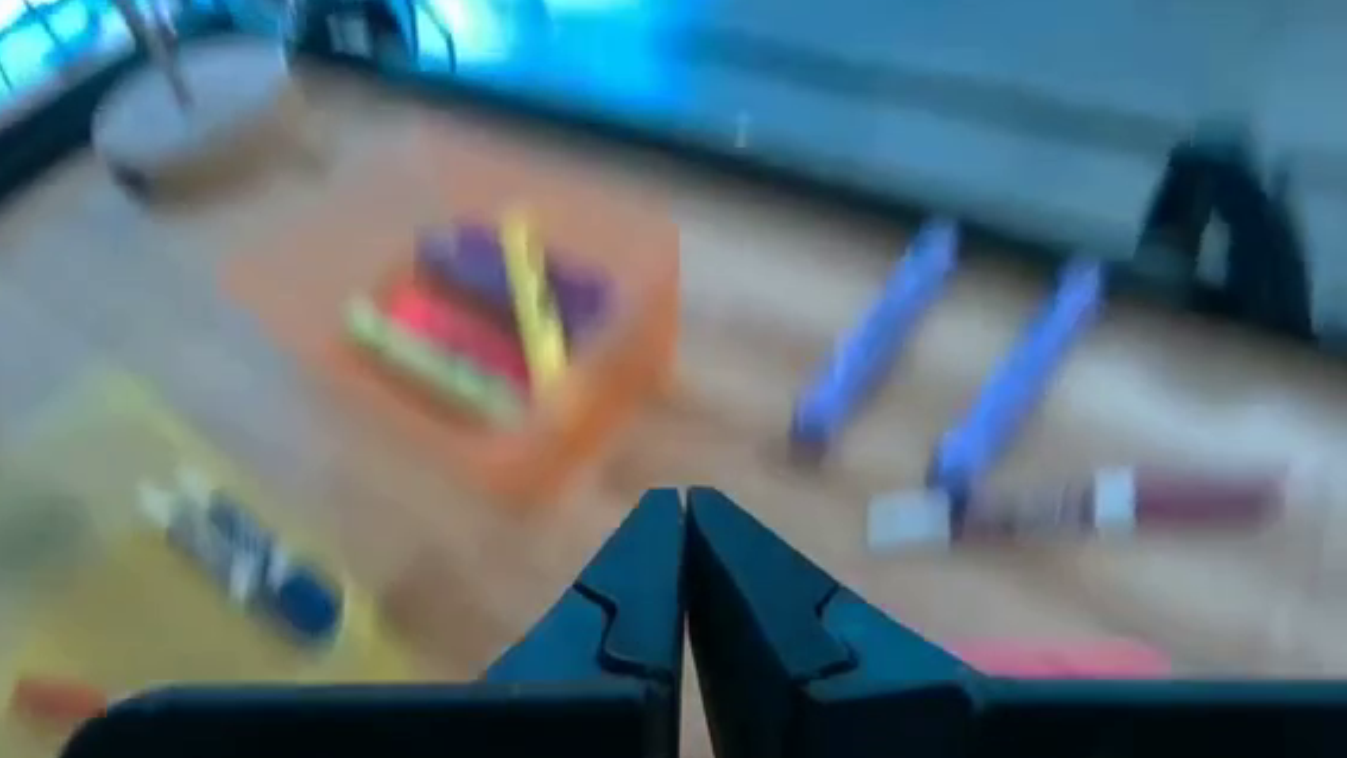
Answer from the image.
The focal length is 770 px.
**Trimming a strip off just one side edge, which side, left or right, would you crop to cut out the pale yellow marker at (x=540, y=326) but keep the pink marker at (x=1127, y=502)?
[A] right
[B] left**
B

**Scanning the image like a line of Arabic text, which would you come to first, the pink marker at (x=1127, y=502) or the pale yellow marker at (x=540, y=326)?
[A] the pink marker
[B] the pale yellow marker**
A

